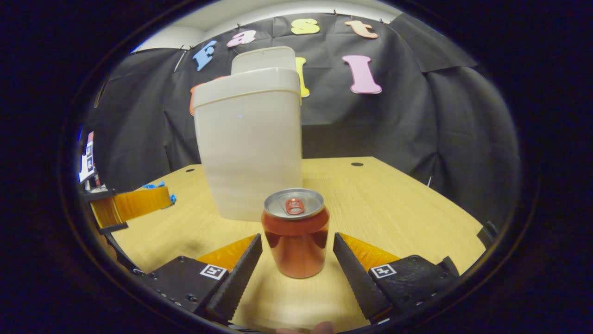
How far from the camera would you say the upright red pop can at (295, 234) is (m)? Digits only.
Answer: 0.113
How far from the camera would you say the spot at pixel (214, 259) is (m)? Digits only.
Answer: 0.083
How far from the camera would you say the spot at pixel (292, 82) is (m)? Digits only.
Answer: 0.190
